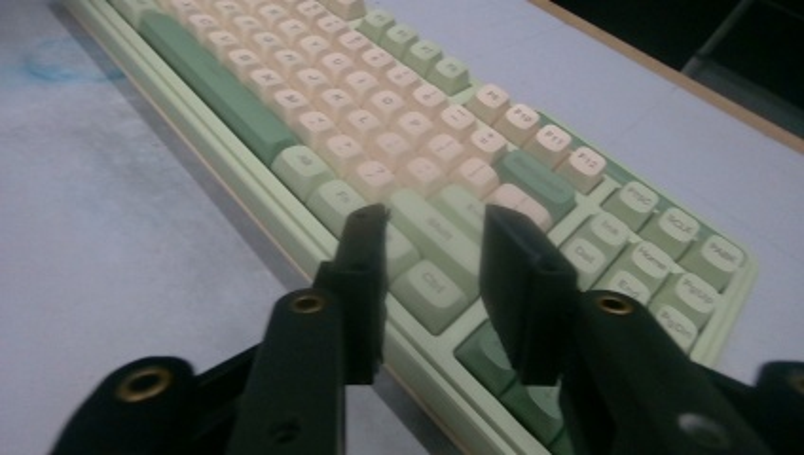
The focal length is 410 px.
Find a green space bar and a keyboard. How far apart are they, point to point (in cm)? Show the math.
Green space bar: at (249, 118), depth ≈ 17.2 cm
Keyboard: at (332, 114), depth ≈ 18.7 cm
Difference across the image ≈ 3.3 cm
Depth difference = 18.7 − 17.2 = 1.5 cm
Straight-line distance = √(difference across the image² + depth difference²) = √(3.3² + 1.5²) = 3.6 cm
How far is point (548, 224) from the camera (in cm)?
16.8
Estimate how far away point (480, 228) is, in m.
0.16
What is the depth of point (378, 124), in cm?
18.5
